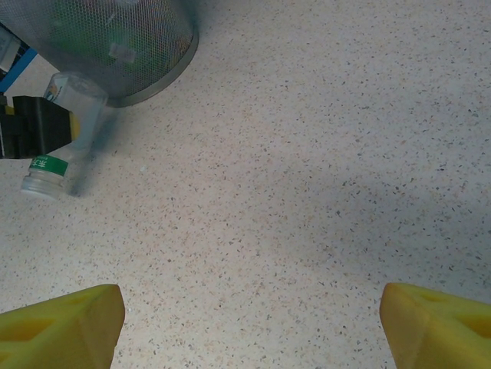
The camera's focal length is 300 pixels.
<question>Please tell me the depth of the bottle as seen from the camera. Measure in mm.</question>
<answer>378</answer>
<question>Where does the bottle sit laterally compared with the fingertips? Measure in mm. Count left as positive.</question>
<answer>+226</answer>
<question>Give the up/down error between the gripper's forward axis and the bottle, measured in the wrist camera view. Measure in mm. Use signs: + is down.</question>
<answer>-16</answer>
